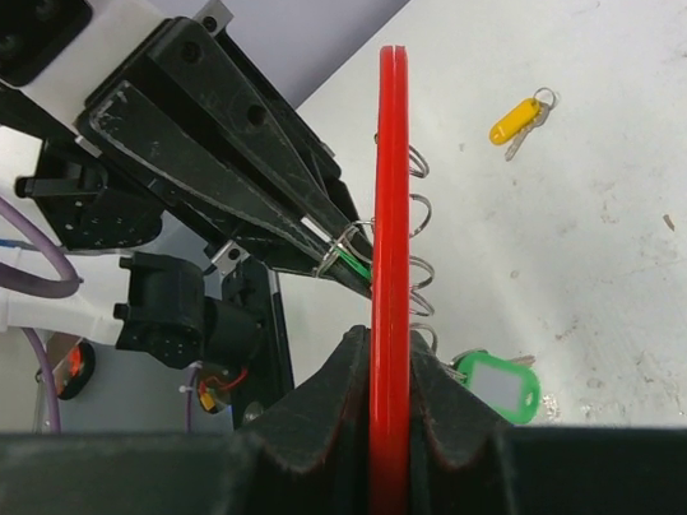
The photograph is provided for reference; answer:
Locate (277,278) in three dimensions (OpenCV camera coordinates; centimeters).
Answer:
(-7.0, 2.3, 60.9)

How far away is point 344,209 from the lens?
0.261m

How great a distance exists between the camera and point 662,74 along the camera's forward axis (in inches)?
14.53

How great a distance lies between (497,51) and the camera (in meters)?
0.488

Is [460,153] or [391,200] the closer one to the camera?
[391,200]

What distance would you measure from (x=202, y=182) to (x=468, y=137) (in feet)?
1.037

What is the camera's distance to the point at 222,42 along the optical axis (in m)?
0.239

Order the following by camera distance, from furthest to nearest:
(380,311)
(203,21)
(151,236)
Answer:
(151,236), (203,21), (380,311)

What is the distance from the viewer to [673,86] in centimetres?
36.0

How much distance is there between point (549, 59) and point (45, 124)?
0.365 meters

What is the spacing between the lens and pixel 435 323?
436mm

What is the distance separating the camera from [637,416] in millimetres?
307

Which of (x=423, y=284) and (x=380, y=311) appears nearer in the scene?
(x=380, y=311)

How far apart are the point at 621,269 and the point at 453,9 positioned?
1.111 feet

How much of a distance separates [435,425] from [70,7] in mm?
201

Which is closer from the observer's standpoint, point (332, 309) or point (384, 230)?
point (384, 230)

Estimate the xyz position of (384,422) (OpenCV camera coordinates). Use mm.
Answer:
(6, 25, 84)

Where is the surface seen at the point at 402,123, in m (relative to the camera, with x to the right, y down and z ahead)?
(0.011, -0.024, 0.098)

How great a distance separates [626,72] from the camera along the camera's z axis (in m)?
0.389

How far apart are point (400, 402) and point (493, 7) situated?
516 mm

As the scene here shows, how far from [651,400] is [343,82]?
480 millimetres

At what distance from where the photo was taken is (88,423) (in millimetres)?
808

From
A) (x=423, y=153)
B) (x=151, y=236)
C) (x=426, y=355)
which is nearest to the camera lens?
(x=426, y=355)
